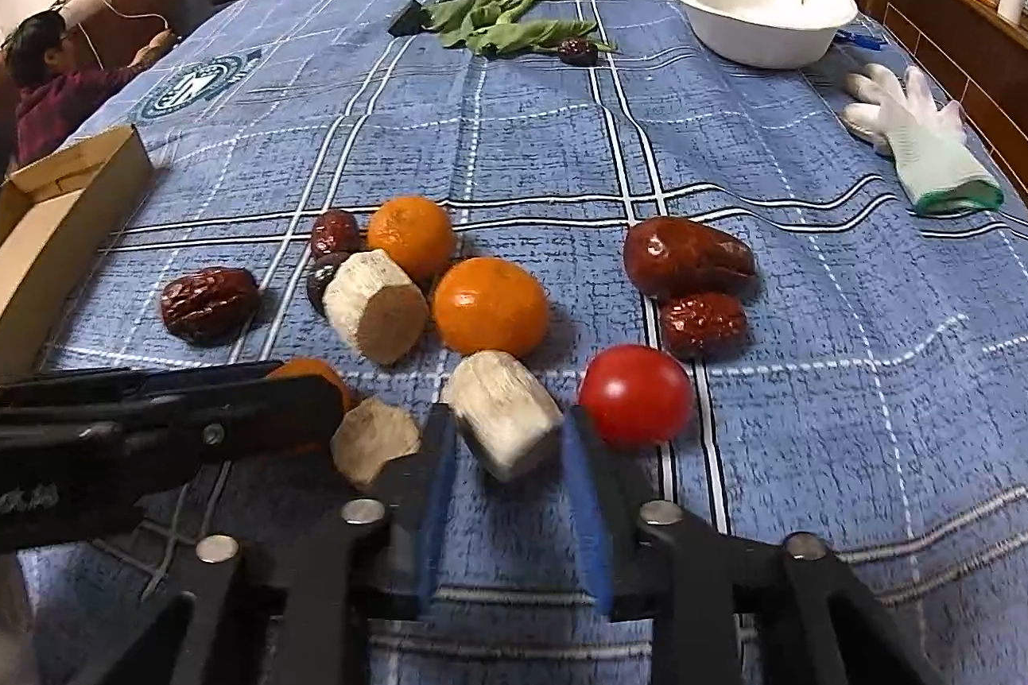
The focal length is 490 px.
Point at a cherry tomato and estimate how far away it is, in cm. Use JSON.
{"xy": [635, 396], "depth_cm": 12.3}
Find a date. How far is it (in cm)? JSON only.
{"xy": [579, 52], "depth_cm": 29.2}
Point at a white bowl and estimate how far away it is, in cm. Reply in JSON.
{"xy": [758, 10], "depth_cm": 31.8}
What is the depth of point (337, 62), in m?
0.346
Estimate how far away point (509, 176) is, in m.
0.226
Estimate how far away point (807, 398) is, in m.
0.138
